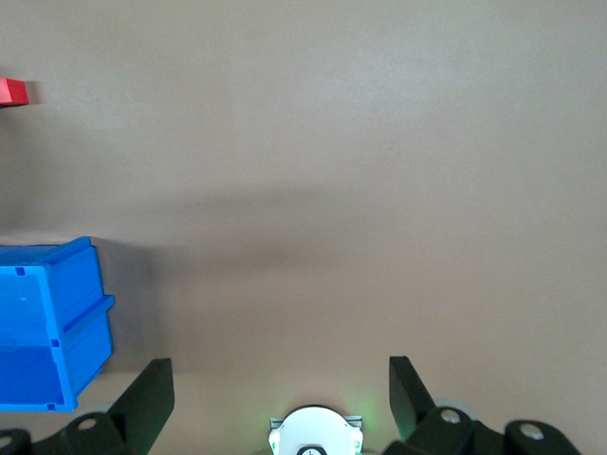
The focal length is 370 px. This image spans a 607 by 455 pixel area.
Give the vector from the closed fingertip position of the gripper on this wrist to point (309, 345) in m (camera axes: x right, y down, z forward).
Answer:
(0.018, 0.161, 0.531)

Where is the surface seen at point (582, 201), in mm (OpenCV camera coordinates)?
(450, -45, 590)

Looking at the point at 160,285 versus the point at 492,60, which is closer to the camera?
the point at 492,60

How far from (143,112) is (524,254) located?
0.681 metres

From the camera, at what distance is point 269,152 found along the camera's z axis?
0.604 meters

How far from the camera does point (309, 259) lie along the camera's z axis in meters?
0.649

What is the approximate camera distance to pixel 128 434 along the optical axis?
11.3cm

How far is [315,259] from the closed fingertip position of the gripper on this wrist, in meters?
0.485

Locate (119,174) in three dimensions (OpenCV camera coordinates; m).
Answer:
(-0.323, -0.094, 0.631)

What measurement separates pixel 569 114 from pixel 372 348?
50.5cm

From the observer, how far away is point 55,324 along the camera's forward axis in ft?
1.764

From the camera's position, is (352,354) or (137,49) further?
(352,354)

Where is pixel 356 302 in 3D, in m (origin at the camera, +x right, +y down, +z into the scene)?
(0.091, 0.134, 0.665)

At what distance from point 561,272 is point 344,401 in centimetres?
46.1

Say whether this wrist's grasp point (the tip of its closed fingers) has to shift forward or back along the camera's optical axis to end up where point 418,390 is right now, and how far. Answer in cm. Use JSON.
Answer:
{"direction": "back", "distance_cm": 4.4}

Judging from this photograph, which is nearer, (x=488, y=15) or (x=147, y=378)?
(x=147, y=378)

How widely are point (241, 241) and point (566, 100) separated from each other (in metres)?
0.563

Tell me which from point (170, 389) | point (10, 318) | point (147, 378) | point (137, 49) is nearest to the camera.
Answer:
point (147, 378)

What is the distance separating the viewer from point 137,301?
27.35 inches

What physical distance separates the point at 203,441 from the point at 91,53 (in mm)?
769

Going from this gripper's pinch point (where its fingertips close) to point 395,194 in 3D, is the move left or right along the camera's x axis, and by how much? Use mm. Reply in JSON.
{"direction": "right", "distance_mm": 160}

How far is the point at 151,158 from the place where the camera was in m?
0.620

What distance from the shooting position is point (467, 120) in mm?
570

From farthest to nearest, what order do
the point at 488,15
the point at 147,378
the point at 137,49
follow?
1. the point at 137,49
2. the point at 488,15
3. the point at 147,378

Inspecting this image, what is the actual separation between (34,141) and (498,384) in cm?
94.6

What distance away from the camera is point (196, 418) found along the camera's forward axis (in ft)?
2.496

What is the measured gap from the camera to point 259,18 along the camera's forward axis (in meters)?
0.551
